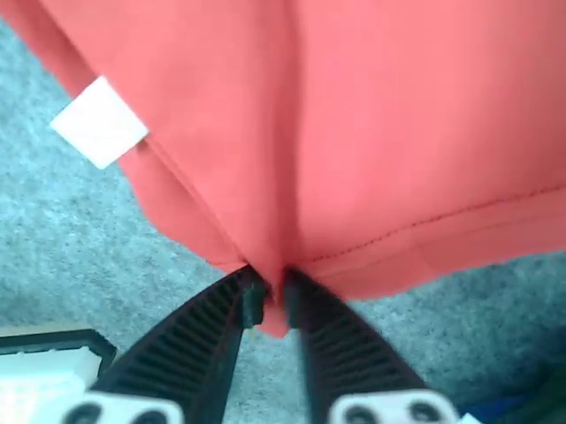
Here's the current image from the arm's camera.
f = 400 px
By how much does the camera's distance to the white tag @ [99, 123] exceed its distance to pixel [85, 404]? Measured from the camera, the white tag @ [99, 123] sits behind pixel [85, 404] by 55 millimeters.
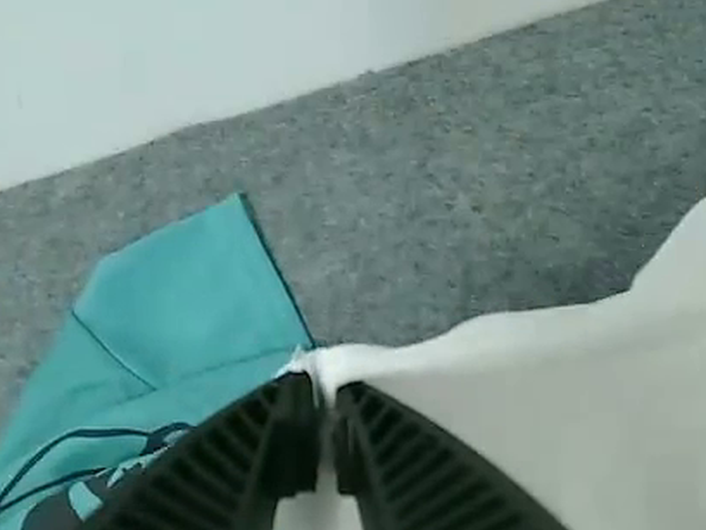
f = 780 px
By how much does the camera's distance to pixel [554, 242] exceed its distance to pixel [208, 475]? Measured from the camera, pixel [554, 242] sits behind pixel [208, 475] by 195 millimeters.
